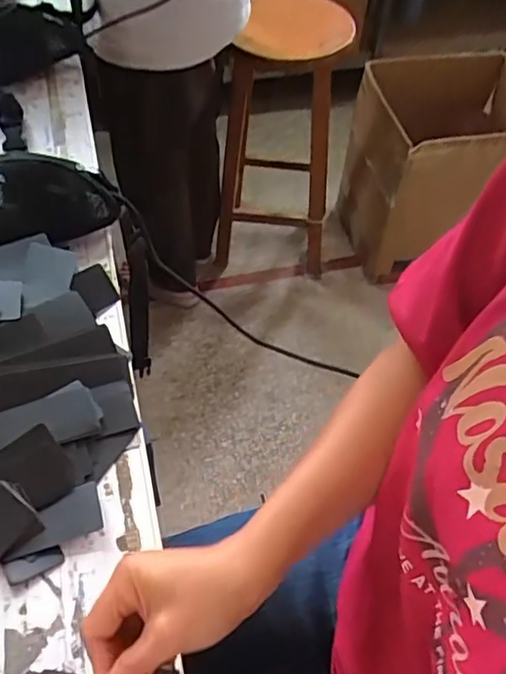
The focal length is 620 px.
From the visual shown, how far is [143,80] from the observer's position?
3.684 ft

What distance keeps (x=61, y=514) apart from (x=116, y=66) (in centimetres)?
81.0

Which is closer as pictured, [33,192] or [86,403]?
[86,403]

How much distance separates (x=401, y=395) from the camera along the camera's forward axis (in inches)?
17.29

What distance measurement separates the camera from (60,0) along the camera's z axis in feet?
3.645

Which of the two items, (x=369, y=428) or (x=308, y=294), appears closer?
(x=369, y=428)

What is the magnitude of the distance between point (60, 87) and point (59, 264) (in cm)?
38.1

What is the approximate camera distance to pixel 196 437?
1.426 meters

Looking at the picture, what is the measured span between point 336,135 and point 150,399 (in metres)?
1.166

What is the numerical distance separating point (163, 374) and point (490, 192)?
123.6 centimetres

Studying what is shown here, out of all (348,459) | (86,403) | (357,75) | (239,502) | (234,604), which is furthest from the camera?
(357,75)

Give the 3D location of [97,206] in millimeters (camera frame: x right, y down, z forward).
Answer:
(-176, -147, 706)

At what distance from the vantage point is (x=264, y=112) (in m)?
2.057

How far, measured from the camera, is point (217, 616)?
14.55 inches

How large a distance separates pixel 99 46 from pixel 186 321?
78.5 centimetres

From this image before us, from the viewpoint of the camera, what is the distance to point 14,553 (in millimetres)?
492

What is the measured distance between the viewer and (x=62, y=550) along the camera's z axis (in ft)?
1.631

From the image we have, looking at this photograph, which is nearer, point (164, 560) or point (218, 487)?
point (164, 560)

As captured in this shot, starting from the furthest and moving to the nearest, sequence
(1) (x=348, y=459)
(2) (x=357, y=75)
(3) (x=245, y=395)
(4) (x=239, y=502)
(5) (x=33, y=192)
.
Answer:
(2) (x=357, y=75) > (3) (x=245, y=395) > (4) (x=239, y=502) > (5) (x=33, y=192) > (1) (x=348, y=459)

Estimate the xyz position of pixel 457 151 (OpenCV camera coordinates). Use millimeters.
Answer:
(463, -420, 1428)

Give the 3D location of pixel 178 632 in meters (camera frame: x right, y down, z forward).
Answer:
(-0.044, 0.176, 0.362)

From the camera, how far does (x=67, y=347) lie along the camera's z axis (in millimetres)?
584

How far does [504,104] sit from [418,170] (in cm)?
54.7
